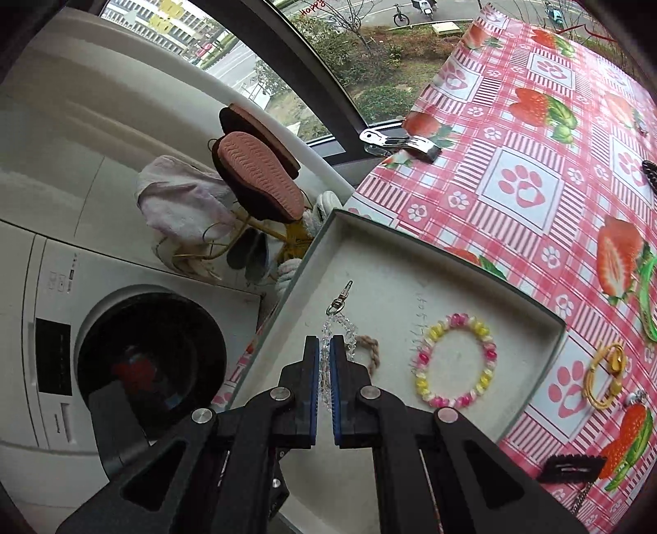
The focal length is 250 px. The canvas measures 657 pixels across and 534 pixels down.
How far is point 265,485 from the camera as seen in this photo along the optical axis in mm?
44

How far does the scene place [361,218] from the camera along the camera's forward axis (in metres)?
0.204

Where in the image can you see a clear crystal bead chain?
(343, 325)

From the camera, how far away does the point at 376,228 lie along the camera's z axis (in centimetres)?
20.2

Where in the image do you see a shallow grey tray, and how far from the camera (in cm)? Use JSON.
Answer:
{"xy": [530, 311], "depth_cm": 13.2}

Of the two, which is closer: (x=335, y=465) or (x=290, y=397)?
(x=290, y=397)

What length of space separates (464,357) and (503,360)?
0.108ft

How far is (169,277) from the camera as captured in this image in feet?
2.234

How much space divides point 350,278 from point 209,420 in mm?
185

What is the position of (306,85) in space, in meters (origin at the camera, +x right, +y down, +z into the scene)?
(-0.037, -0.484, 0.491)

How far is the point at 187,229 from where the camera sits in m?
0.454

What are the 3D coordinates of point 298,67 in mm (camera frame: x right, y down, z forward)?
(-54, -496, 433)

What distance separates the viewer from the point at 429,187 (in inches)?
8.48

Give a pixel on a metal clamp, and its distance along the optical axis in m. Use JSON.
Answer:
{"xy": [396, 144], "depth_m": 0.247}

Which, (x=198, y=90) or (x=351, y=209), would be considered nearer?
(x=351, y=209)

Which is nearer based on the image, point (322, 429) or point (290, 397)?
point (290, 397)

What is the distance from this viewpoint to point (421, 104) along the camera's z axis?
8.71 inches

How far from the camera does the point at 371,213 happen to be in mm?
242

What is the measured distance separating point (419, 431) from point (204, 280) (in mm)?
671

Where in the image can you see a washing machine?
(103, 350)

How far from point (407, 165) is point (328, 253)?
0.407 ft

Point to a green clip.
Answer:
[646, 296]

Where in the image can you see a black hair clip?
(568, 468)
